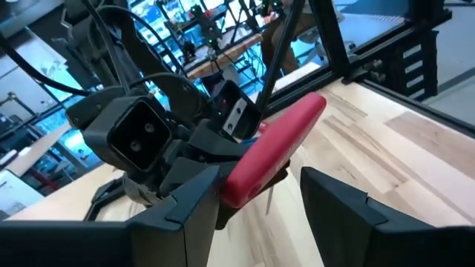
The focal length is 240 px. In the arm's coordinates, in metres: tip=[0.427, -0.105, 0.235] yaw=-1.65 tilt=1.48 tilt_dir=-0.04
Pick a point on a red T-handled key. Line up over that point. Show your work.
Red T-handled key: pixel (268, 155)
Where the gripper would land: (262, 177)
Error right in the picture ≈ 0.007 m
Error up in the picture ≈ 0.002 m
Picture right, in the arm's axes = (cos(yaw), sin(yaw)) = (cos(-1.65), sin(-1.65)) = (-0.079, -0.997)
Picture up, in the arm's axes = (-sin(yaw), cos(yaw)) = (0.997, -0.079)
Move = error right × picture right + error up × picture up = 0.007 × (-0.079, -0.997) + 0.002 × (0.997, -0.079) = (0.001, -0.007) m
New position = tip + move = (0.427, -0.105) + (0.001, -0.007) = (0.428, -0.112) m
Length of the move = √(0.001² + (-0.007)²) = 0.007 m
Lined up already (within 0.02 m)? 0.007 < 0.02, so yes
